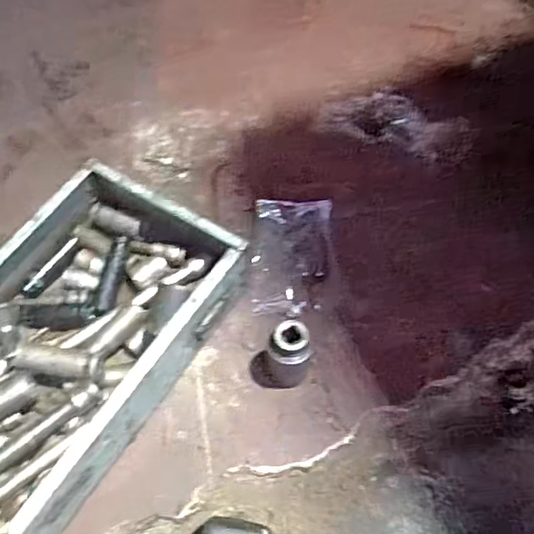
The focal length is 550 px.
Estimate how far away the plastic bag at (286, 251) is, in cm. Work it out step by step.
Edge pixels: (290, 200), (290, 316)
Actual size ≈ 12.4 cm
Apparent size = 316 - 200 = 116 px
Distance from the camera = focal length * actual size / apparent size = 550 * 12.4 / 116 = 58.8 cm
